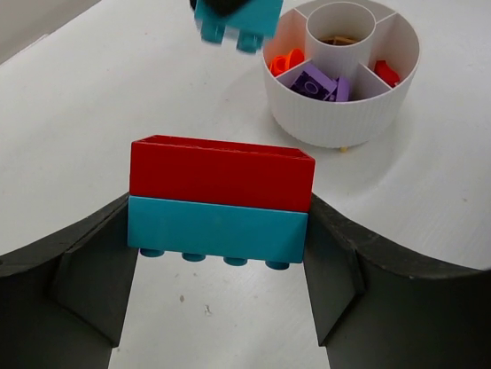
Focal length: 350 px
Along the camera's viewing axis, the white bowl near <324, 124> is 32.6 cm out.
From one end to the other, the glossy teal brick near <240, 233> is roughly 6.3 cm.
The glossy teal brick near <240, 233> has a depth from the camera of 12.3 cm.
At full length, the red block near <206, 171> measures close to 6.3 cm.
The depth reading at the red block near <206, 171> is 12.1 cm.
